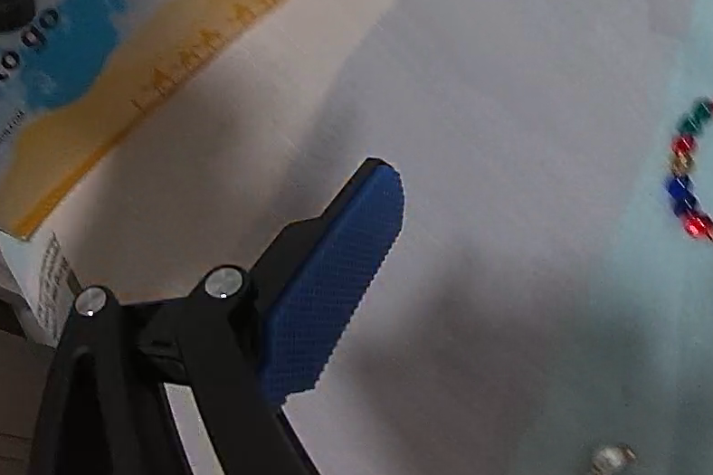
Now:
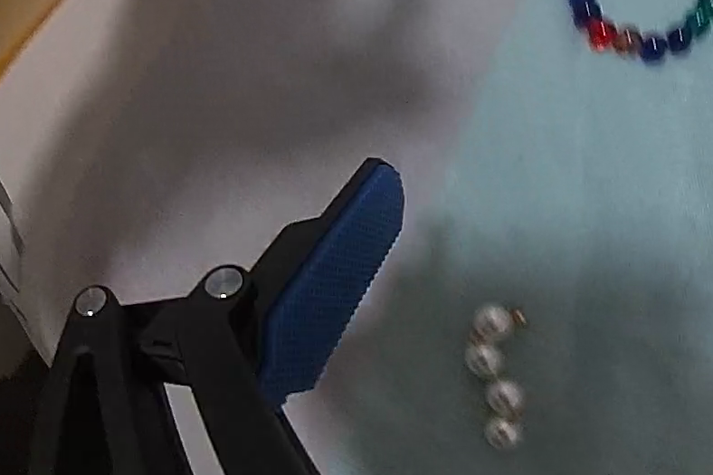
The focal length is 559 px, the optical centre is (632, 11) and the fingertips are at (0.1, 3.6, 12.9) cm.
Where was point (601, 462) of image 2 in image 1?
out of view
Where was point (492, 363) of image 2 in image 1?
out of view
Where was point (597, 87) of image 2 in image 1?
[693, 269]
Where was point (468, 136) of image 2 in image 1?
[580, 312]
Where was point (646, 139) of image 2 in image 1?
out of view
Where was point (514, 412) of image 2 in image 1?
out of view
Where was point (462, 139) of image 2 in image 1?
[575, 315]
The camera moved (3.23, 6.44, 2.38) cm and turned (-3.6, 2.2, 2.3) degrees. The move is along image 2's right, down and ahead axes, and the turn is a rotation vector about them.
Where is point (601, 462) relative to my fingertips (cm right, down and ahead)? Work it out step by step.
Match in image 1: out of view, so can't triangulate
Depth ~ 12.4 cm
Right of the camera ~ -0.9 cm
Down from the camera ~ 13.3 cm
From the fingertips = (right, down, depth) - fingertips = (-0.9, 13.3, 12.4) - (0.1, 3.6, 12.9) = (-1.0, 9.7, -0.5) cm
If I closed now, would that point be between the fingertips? no
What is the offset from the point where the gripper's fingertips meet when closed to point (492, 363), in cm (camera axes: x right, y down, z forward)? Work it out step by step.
Match in image 1: out of view, so can't triangulate
Depth ~ 13.6 cm
Right of the camera ~ -4.1 cm
Down from the camera ~ 10.3 cm
From the fingertips = (right, down, depth) - fingertips = (-4.1, 10.3, 13.6) - (0.1, 3.6, 12.9) = (-4.2, 6.7, 0.7) cm
If I closed now, would that point be between the fingertips? no
